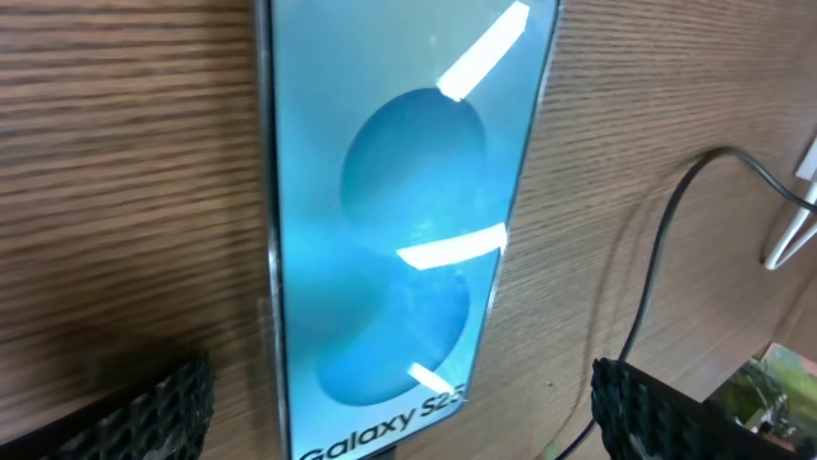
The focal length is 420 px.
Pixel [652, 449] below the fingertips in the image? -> yes
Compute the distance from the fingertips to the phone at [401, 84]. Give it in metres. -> 0.064 meters
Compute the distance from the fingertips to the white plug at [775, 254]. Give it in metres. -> 0.408 meters
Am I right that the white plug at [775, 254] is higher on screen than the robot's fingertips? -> yes
